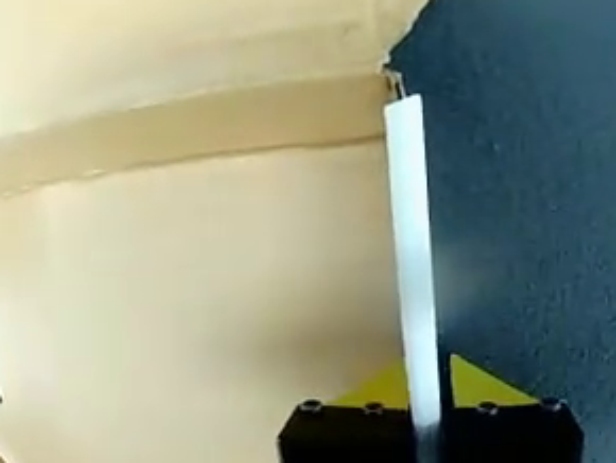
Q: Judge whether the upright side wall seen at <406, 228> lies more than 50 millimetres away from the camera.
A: yes
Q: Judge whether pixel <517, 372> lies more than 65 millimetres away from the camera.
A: yes
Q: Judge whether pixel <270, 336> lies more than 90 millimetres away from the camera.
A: yes
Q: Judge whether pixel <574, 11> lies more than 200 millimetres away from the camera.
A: no
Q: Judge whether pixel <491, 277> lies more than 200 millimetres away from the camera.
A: no
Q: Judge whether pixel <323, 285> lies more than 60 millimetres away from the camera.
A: yes
